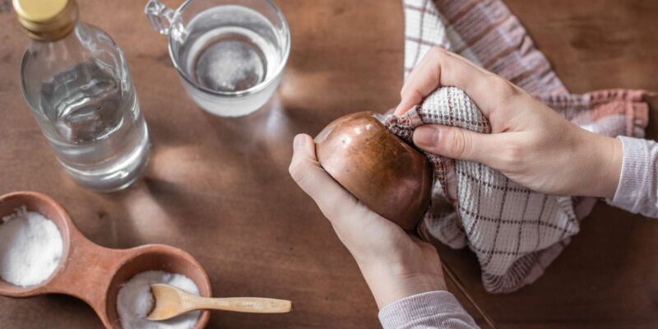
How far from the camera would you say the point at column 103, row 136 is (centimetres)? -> 75.5 centimetres
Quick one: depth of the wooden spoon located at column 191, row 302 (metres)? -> 0.734 metres
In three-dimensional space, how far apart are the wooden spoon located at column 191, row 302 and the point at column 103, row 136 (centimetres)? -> 14.2 centimetres
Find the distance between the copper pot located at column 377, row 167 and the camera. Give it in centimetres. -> 68.6 centimetres
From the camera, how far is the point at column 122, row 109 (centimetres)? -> 76.1 centimetres
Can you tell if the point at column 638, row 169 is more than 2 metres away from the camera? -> no
